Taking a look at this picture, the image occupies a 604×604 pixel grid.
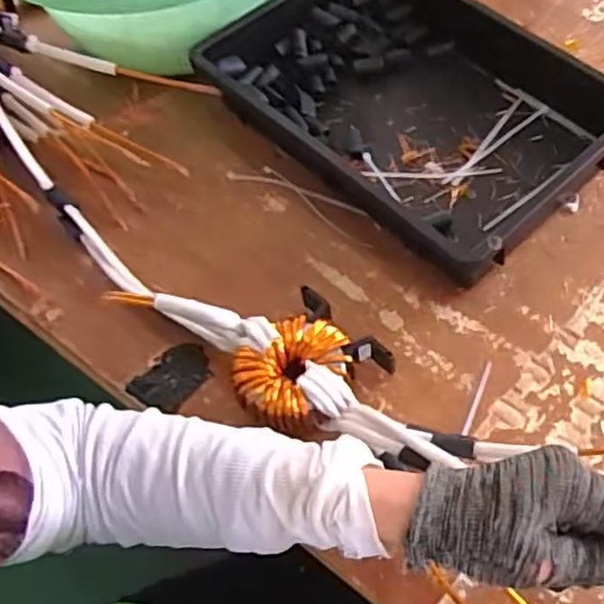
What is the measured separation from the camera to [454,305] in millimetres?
551

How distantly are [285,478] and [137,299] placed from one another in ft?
0.866

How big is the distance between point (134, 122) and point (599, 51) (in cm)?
48.2

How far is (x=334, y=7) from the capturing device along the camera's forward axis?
0.734m

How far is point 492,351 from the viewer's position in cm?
52.0

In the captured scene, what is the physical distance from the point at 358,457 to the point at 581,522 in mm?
123

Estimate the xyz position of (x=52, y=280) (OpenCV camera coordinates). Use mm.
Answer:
(-204, -12, 654)

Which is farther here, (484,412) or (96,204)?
(96,204)

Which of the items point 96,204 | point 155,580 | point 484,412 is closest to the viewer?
point 484,412

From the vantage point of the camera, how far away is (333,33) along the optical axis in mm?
727

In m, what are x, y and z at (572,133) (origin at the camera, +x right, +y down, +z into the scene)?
(0.268, -0.166, 0.623)

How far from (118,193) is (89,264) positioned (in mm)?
83

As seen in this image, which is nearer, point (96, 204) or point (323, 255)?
point (323, 255)

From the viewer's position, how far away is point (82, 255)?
2.157 feet

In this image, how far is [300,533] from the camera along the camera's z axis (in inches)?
13.73

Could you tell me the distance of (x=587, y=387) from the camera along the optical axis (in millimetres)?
482

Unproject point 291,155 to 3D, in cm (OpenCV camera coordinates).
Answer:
(0.0, -13.6, 67.7)

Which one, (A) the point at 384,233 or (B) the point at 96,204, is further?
(B) the point at 96,204

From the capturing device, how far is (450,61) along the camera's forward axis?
0.704 m

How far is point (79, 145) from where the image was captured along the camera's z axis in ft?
2.385

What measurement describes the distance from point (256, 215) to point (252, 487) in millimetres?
348

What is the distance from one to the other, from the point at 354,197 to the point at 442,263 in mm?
109

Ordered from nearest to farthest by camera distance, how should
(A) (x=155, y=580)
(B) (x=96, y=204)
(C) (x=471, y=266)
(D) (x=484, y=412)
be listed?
(D) (x=484, y=412) → (C) (x=471, y=266) → (A) (x=155, y=580) → (B) (x=96, y=204)
